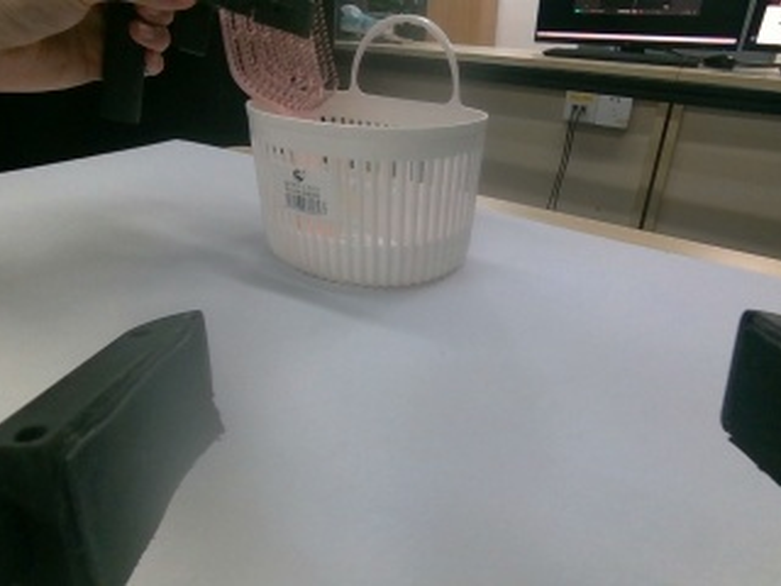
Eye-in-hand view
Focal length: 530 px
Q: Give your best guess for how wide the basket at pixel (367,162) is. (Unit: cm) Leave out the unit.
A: 14.4
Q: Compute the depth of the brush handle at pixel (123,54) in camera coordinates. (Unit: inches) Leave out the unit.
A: 13.3
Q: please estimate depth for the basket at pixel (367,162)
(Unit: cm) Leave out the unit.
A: 29.2
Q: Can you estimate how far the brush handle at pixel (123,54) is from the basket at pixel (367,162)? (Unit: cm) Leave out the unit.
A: 18.5
